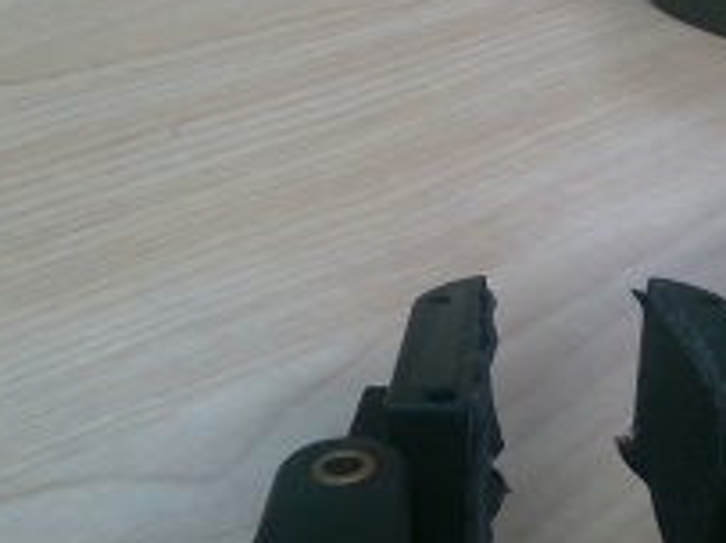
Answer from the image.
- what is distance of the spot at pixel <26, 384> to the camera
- 14.7 centimetres
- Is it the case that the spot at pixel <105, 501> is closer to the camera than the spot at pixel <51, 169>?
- Yep
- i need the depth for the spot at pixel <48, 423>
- 14.2 centimetres
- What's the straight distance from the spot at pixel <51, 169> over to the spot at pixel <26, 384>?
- 4.8 centimetres
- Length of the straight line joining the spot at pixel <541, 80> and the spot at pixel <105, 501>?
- 12.3 centimetres
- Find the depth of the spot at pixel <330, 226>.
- 15.9 centimetres
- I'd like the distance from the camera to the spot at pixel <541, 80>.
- 17.4 centimetres
